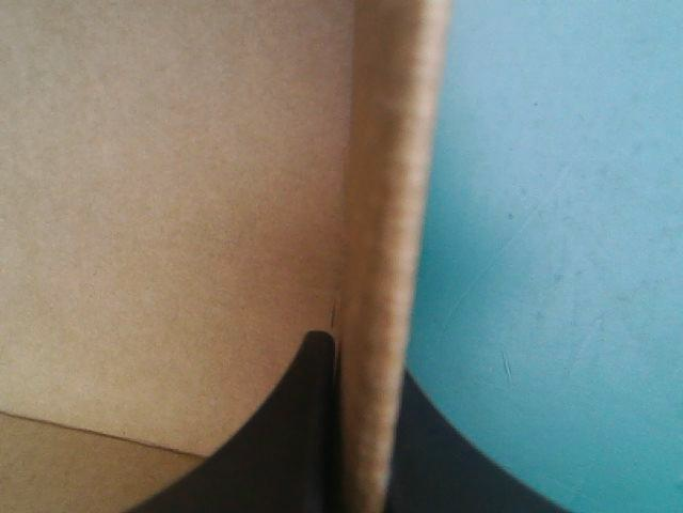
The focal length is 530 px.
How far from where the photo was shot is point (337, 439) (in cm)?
9.8

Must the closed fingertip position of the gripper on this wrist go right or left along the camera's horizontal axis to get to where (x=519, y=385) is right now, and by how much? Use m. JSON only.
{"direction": "right", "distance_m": 0.064}

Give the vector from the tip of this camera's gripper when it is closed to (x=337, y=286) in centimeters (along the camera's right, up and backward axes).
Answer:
(-0.2, 1.4, -4.8)

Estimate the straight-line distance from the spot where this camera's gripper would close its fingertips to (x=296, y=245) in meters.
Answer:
0.056

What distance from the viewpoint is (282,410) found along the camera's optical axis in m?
0.085

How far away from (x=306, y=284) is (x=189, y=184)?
0.048 meters

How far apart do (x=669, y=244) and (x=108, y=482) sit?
20.6cm

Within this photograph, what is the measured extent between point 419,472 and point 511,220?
13.4 centimetres

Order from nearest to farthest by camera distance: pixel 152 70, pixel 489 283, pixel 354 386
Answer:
pixel 354 386, pixel 152 70, pixel 489 283

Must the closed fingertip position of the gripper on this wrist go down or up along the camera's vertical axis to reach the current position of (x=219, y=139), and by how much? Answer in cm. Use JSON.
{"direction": "up", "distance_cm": 6.0}

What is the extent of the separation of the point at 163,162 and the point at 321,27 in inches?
2.49

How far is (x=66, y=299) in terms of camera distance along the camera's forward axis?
17.2 cm

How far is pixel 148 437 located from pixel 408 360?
0.311 ft

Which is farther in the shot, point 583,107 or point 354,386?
point 583,107

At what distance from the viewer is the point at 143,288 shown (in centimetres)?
17.1

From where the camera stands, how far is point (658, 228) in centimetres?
18.1

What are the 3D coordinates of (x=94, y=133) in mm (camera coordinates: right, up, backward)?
(-75, 30, -163)

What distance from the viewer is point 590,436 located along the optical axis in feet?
0.631

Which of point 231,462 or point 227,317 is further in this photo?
point 227,317

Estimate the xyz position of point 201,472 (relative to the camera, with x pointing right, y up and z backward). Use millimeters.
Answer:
(-18, -31, -67)

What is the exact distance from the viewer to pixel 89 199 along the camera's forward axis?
0.547ft

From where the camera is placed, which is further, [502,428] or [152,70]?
[502,428]

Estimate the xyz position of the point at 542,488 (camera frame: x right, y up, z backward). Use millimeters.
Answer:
(75, -95, -197)

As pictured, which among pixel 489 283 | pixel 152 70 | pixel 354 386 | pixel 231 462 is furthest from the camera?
pixel 489 283

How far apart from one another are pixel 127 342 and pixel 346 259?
7.7 cm

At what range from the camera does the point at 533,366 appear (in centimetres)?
19.2

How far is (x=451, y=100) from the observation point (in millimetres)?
186
